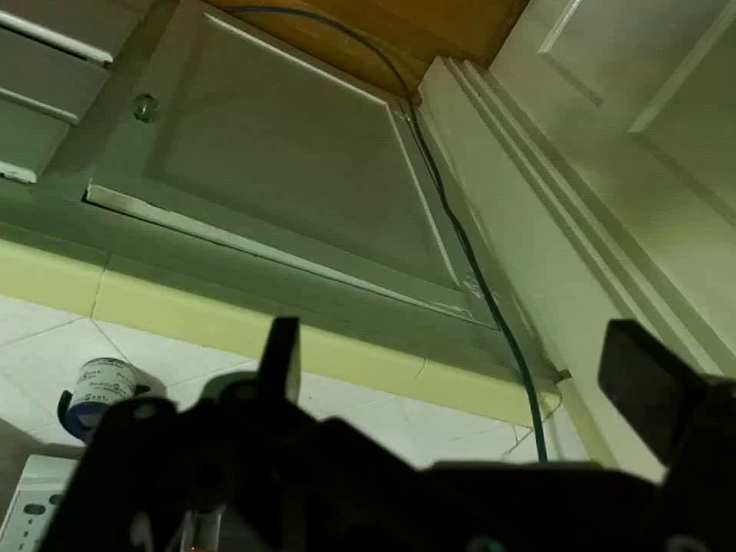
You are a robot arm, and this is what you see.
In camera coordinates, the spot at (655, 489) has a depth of 0.093 m.
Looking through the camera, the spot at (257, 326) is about 0.398 m away.
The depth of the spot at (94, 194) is 0.392 m.
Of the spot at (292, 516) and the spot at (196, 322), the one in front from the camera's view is the spot at (292, 516).
